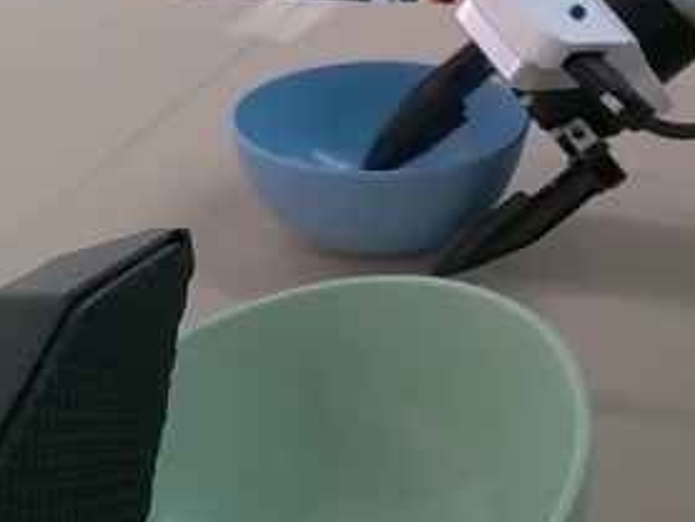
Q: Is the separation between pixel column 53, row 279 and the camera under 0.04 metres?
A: no
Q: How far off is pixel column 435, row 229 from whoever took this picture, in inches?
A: 16.1 inches
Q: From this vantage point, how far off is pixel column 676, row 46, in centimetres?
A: 36.0 centimetres
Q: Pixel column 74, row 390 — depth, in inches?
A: 3.0 inches
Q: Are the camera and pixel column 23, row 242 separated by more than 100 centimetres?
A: no
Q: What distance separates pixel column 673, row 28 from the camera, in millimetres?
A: 357 millimetres
